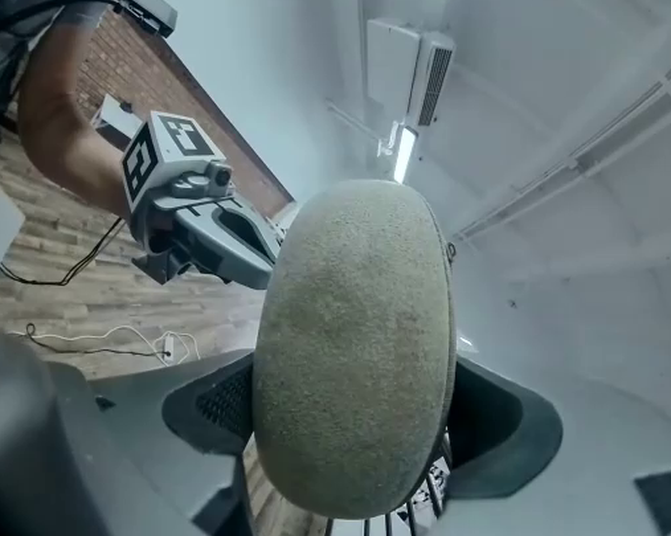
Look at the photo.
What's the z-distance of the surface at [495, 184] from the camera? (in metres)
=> Around 2.108 metres.
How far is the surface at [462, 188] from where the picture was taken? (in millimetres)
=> The camera is 2757 millimetres from the surface at [462, 188].
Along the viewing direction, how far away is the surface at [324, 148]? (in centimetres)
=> About 371.8 centimetres.
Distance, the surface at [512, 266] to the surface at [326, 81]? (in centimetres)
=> Approximately 478.9 centimetres.
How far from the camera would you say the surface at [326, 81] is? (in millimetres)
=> 2325 millimetres or so.
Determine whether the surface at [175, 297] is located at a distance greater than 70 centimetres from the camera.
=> yes
